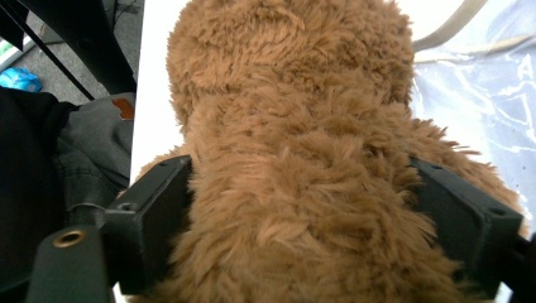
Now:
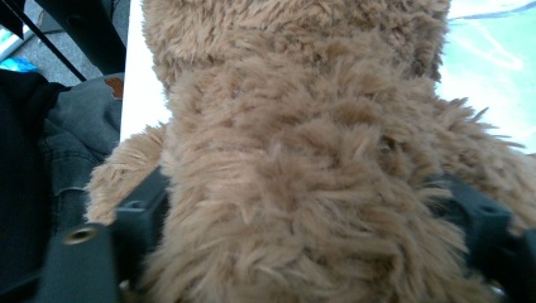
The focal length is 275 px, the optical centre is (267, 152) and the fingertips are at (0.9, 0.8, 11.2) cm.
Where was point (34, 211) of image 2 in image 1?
[50, 225]
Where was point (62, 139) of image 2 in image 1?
[74, 157]
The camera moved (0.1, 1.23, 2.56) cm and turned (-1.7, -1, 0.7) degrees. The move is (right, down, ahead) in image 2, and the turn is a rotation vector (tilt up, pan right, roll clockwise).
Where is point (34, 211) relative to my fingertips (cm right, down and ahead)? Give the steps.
In image 1: (50, 225)
Lens distortion: small
With the camera's turn undone = (50, 225) rotated by (1.7, 1, -0.7) degrees = (60, 218)
Disparity in x = 60 - 34 = 26 px
Pixels from centre = 60 - 267 = -207 px
Depth = (focal length × move right - pixels from centre × move ahead) / disparity = (275 × 0.1 - (-207) × 2.56) / 26 = (27.5 - (-529.92)) / 26 = 557.42 / 26 = 21.4 cm
Right of the camera ≈ -18.3 cm
Down from the camera ≈ 4.7 cm
Offset = (right, down, depth) - fingertips = (-18.3, 4.7, 21.4) - (0.9, 0.8, 11.2) = (-19.2, 3.9, 10.2) cm
Would closing now pinch that exact spot? no
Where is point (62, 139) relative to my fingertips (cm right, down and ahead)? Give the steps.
In image 1: (74, 157)
Lens distortion: small
With the camera's turn undone = (74, 157) rotated by (1.7, 1, -0.7) degrees = (81, 151)
Disparity in x = 81 - 62 = 19 px
Pixels from centre = 81 - 267 = -186 px
Depth = (focal length × move right - pixels from centre × move ahead) / disparity = (275 × 0.1 - (-186) × 2.56) / 19 = (27.5 - (-476.16)) / 19 = 503.66 / 19 = 26.5 cm
Right of the camera ≈ -19.9 cm
Down from the camera ≈ -1.3 cm
Offset = (right, down, depth) - fingertips = (-19.9, -1.3, 26.5) - (0.9, 0.8, 11.2) = (-20.8, -2.1, 15.3) cm
Would closing now pinch that exact spot? no
